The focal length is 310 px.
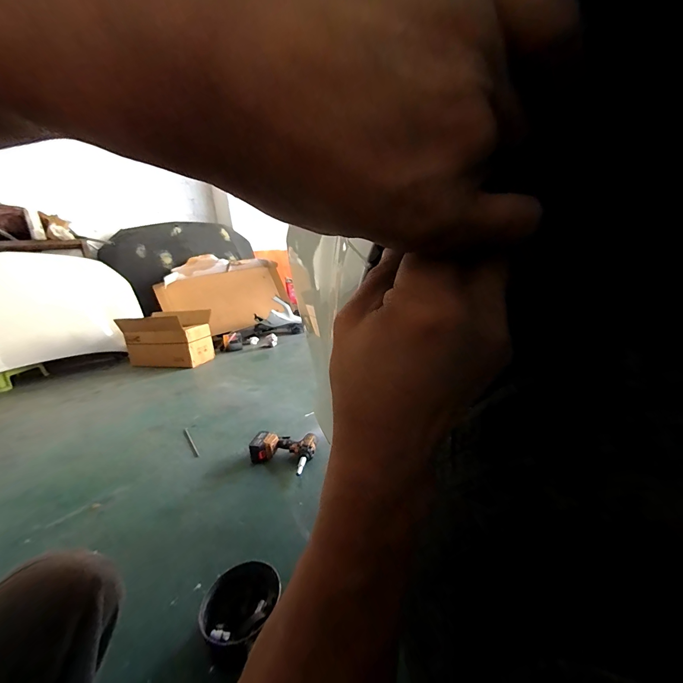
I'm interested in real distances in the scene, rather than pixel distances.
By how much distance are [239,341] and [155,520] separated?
1845mm

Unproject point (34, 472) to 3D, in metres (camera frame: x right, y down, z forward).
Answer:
(-1.234, 0.525, 1.233)

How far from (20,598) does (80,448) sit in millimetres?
1364

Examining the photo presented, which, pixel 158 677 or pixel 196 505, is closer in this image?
pixel 158 677

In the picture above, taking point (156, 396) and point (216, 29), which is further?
point (156, 396)

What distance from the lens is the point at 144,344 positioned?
7.848 feet

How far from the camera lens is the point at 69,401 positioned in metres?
1.908

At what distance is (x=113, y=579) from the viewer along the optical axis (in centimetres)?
34.0

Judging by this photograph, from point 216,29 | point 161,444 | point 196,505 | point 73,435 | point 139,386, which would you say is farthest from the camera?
point 139,386

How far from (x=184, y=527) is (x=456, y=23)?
113.4 cm

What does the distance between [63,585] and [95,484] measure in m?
1.063

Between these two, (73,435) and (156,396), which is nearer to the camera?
(73,435)

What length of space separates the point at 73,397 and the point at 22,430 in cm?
35.9

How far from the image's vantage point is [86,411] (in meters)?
1.763

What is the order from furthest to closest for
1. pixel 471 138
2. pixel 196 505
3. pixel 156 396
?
pixel 156 396 > pixel 196 505 > pixel 471 138

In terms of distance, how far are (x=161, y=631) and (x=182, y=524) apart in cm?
29.9

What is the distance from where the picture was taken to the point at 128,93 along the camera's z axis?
3.18 inches

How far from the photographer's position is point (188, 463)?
118.4 cm

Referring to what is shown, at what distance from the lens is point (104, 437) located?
1428 millimetres

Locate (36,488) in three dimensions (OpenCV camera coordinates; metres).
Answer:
(-1.122, 0.542, 1.130)

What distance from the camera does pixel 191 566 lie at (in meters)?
0.754

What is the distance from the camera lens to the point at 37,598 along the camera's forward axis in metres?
0.297

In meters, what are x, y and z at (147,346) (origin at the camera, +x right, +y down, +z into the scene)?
(-1.501, 0.035, 2.378)
